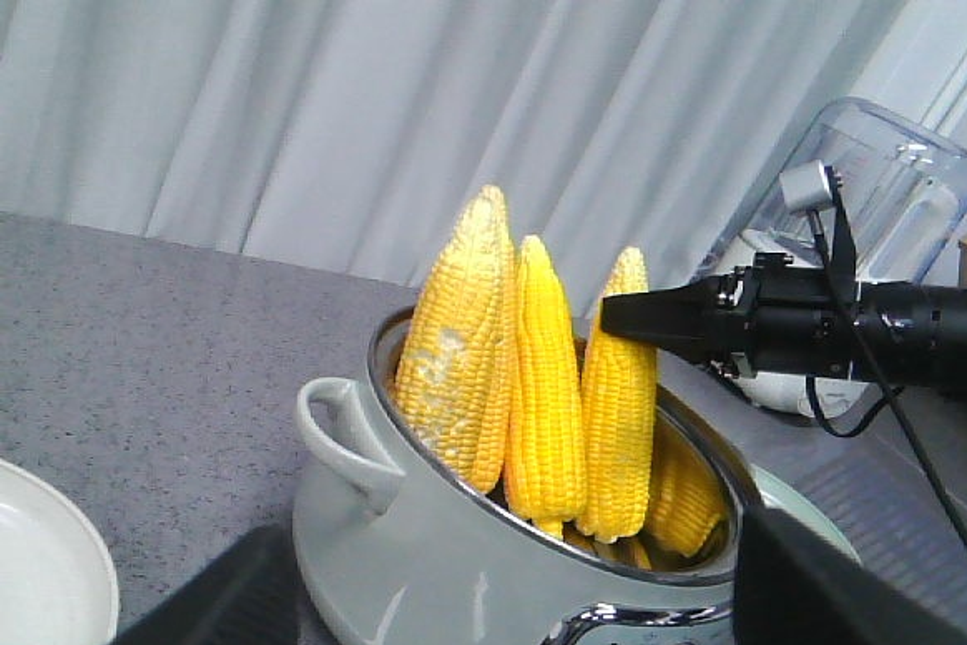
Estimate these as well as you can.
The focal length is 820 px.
Prompt: If we only count the gripper's forward direction, how far is the cream plate near (57, 569) from the fingertips?
Response: About 0.215m

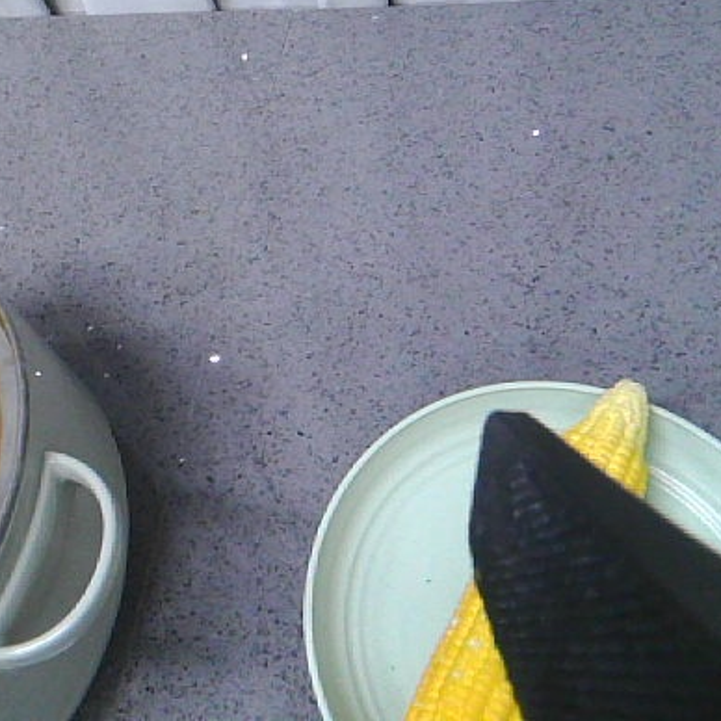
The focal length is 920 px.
Prompt: If we only count the gripper's forward direction, how far is the green plate from the fingertips?
Response: About 0.215m

